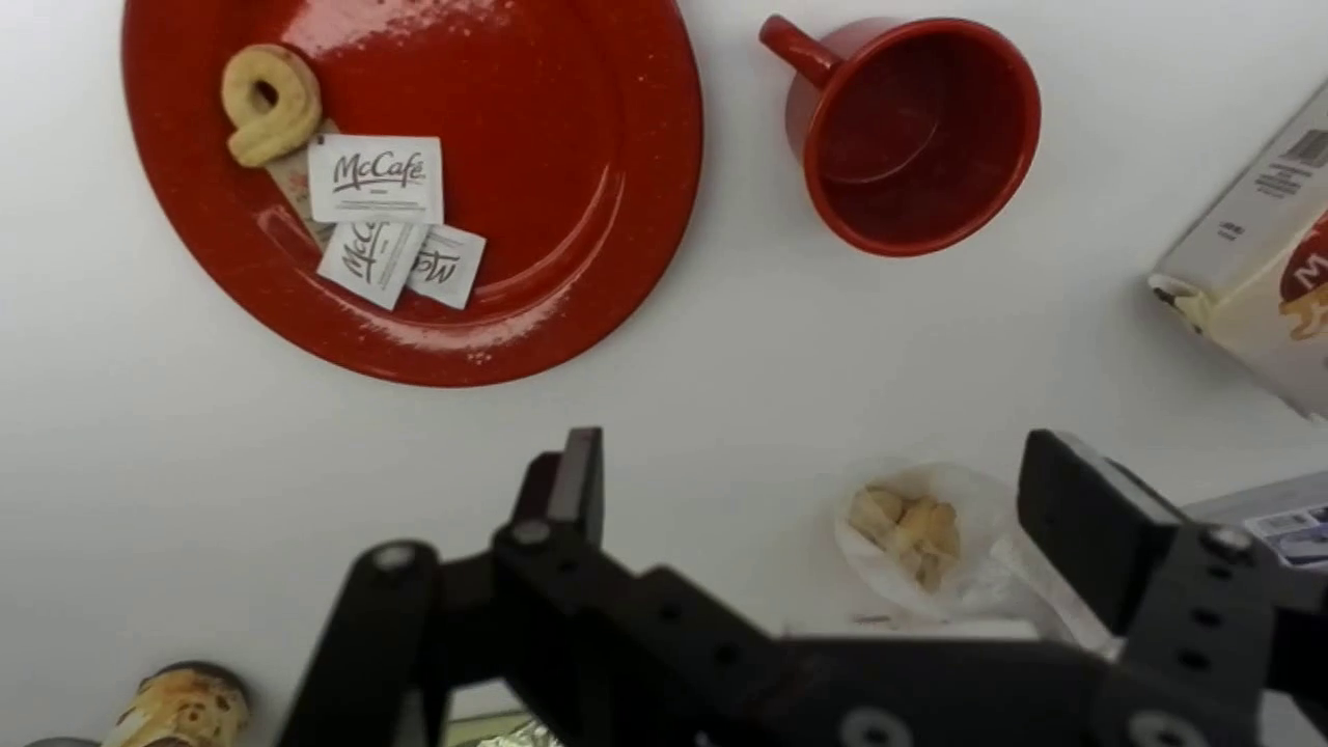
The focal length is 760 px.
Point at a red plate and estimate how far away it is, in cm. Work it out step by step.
Location: (551, 114)
Edges: (155, 193), (695, 193)
Apparent span = 695 − 155 = 540 px
True span ≈ 25.8 cm
Distance = focal length × true span / apparent span = 760 × 25.8 / 540 = 36.3 cm
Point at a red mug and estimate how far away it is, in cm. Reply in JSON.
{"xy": [918, 141], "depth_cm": 37.1}
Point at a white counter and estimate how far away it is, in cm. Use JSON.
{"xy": [747, 353], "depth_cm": 43.3}
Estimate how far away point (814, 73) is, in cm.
30.0
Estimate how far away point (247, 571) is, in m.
0.496
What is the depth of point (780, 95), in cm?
36.5
